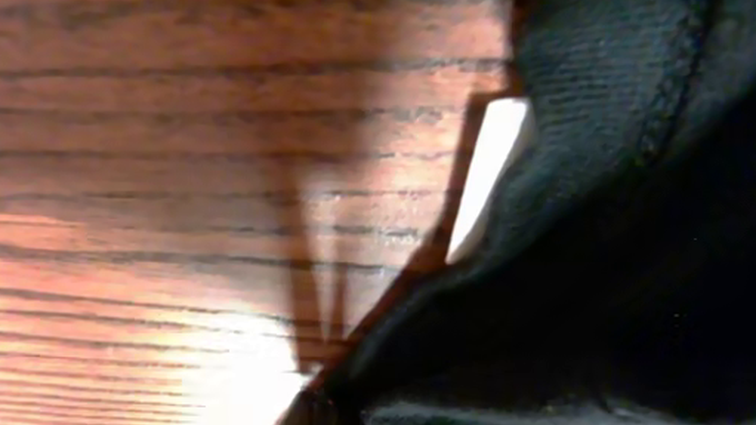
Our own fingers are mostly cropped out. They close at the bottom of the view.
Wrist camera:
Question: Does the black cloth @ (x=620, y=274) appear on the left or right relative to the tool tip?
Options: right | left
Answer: right

